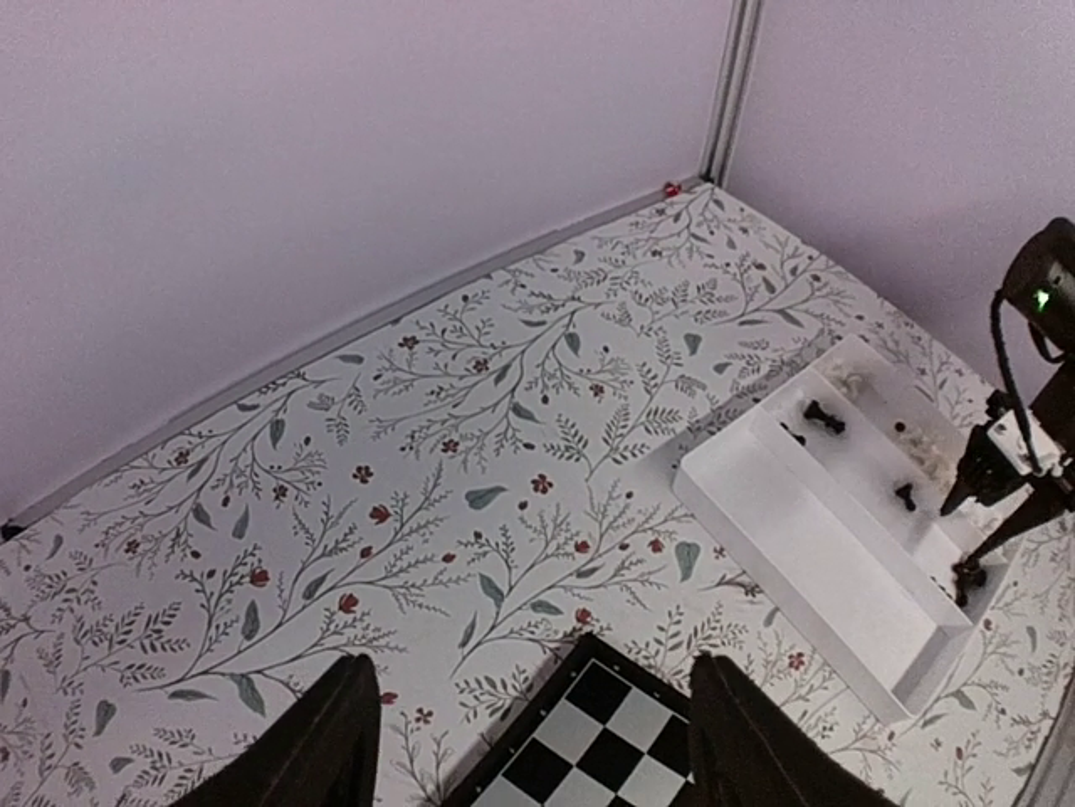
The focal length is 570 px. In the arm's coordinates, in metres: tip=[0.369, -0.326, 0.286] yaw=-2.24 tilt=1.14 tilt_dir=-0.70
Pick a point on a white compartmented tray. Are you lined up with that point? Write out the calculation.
White compartmented tray: at (812, 516)
Where the gripper would land if it went straight down: (513, 762)
Error right in the image ≈ 0.239 m
Error up in the image ≈ 0.174 m
Image right, in the arm's axes = (cos(yaw), sin(yaw)) = (cos(-2.24), sin(-2.24)) = (-0.620, -0.784)
Image up, in the arm's axes = (-sin(yaw), cos(yaw)) = (0.784, -0.620)
Move = error right · image right + error up · image up = 0.239 · (-0.620, -0.784) + 0.174 · (0.784, -0.620) = (-0.012, -0.295) m
New position = tip + move = (0.369, -0.326) + (-0.012, -0.295) = (0.357, -0.621) m
Distance to move = √((-0.012)² + (-0.295)²) = 0.295 m
Lined up (within 0.02 m)? 0.295 ≥ 0.02, so no
